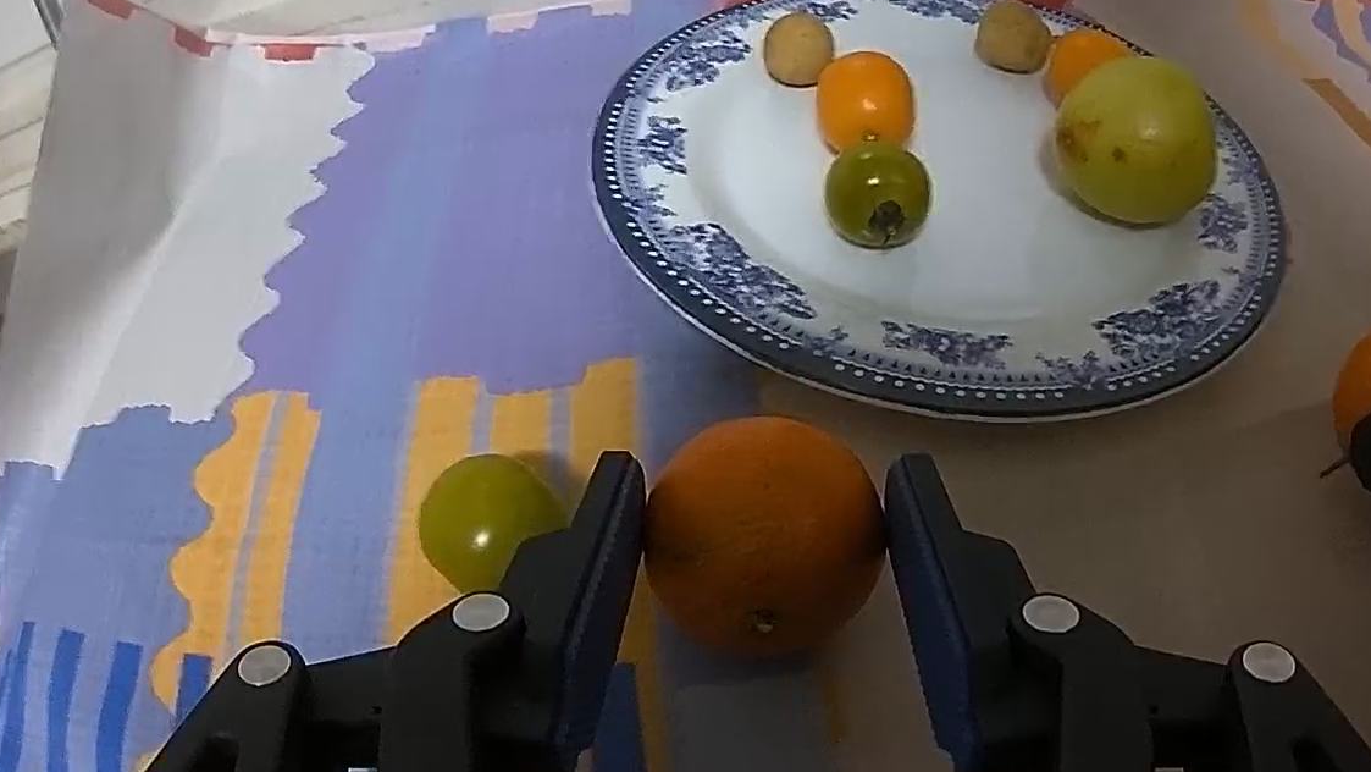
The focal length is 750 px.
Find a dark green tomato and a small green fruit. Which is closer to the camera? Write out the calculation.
Dark green tomato: pixel (878, 196), depth ~ 18.6 cm
Small green fruit: pixel (487, 519), depth ~ 12.5 cm
Depths: 12.5 < 18.6
Answer: small green fruit
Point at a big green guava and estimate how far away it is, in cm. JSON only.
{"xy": [1137, 141], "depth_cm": 18.1}
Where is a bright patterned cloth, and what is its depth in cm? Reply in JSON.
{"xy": [432, 186], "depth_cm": 23.0}
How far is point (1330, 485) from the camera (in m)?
0.143
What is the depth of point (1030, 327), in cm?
17.4
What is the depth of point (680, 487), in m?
0.110
